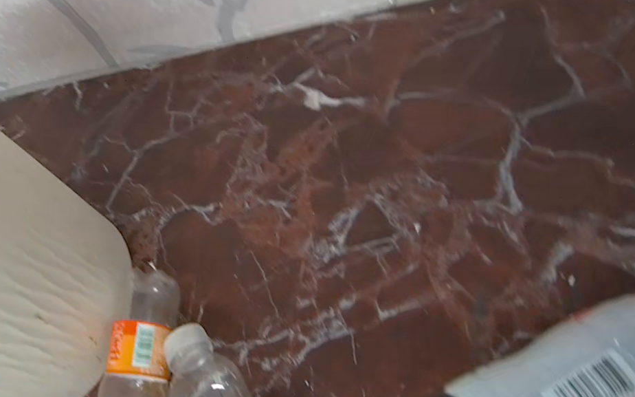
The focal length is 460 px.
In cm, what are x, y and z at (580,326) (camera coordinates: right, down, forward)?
(14.6, 6.7, 33.6)

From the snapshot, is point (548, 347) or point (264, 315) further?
point (264, 315)

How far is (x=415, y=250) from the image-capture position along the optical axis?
16.78 inches

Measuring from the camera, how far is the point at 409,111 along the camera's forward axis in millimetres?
478

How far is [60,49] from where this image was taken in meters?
0.636

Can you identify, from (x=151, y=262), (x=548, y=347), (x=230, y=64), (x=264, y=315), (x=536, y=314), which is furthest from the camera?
(x=230, y=64)

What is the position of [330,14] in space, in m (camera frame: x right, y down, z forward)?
(0.013, -0.203, 0.555)

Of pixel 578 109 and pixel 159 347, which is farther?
pixel 578 109

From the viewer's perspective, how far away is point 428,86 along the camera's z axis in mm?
484

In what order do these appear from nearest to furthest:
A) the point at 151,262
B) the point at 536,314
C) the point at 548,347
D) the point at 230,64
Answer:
1. the point at 548,347
2. the point at 536,314
3. the point at 151,262
4. the point at 230,64

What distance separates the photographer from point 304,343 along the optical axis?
418 millimetres

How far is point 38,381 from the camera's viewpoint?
37.2 centimetres

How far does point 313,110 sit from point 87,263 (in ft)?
0.900

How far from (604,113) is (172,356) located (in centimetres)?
38.9

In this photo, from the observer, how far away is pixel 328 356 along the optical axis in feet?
1.344

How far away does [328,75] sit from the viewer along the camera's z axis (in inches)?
20.50

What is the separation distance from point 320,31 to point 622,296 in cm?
34.6

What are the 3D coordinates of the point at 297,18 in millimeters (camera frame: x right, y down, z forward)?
(-25, -205, 565)

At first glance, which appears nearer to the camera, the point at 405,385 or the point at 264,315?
the point at 405,385

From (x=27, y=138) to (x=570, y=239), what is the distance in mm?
670

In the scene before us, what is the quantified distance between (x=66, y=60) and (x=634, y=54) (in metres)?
0.680

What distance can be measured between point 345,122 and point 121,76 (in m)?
0.349

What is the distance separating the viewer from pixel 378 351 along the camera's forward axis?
0.403 m
